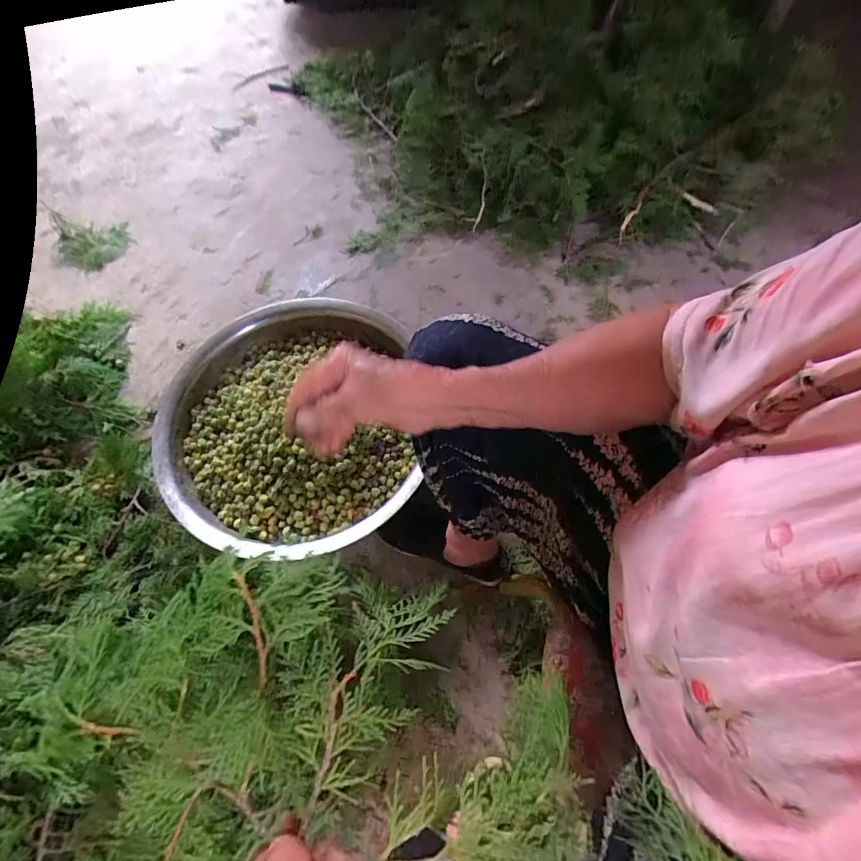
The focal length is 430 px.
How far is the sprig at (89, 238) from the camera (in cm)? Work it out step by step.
Edges: (51, 224), (133, 241)
Real size: about 19.9 cm
Apparent size = sqrt((133 - 51)^2 + (241 - 224)^2) = 84 px
Depth = focal length * real size / apparent size = 430 * 19.9 / 84 = 101.9 cm
